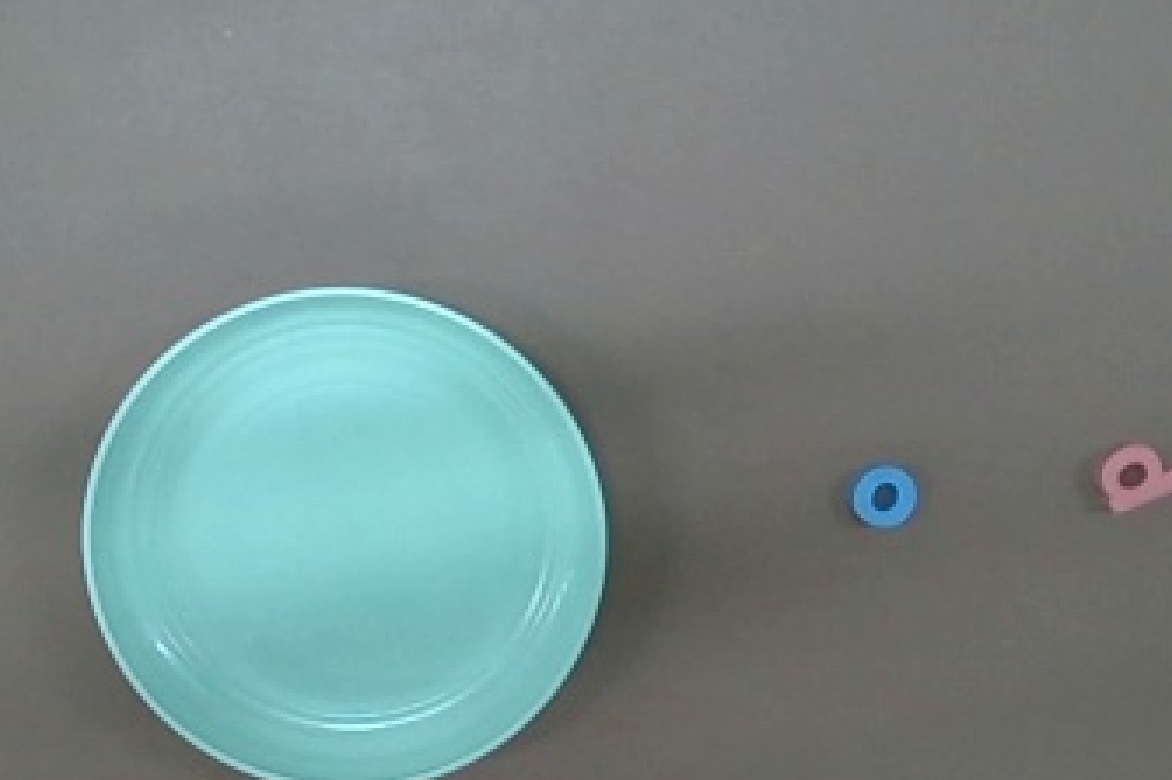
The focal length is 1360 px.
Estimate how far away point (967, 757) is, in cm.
56.2
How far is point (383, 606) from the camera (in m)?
0.539
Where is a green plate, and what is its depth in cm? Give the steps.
Position in the image: (344, 508)
Edge pixels: (85, 540), (603, 540)
Apparent size = 603 - 85 = 518 px
Physical size ≈ 19.6 cm
Depth = focal length × physical size / apparent size = 1360 × 19.6 / 518 = 51.5 cm
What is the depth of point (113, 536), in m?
0.516
